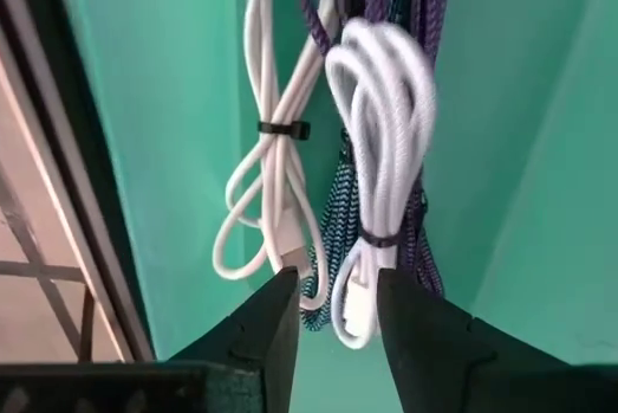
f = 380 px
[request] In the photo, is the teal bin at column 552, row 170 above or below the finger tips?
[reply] Above.
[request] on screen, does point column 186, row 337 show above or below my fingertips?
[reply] Below.
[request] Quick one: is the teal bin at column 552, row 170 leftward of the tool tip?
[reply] No.
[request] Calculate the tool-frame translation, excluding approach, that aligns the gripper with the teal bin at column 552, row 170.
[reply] Right 7.3 cm and up 2.6 cm.
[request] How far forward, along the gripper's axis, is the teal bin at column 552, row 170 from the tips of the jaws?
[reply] 2.8 cm.
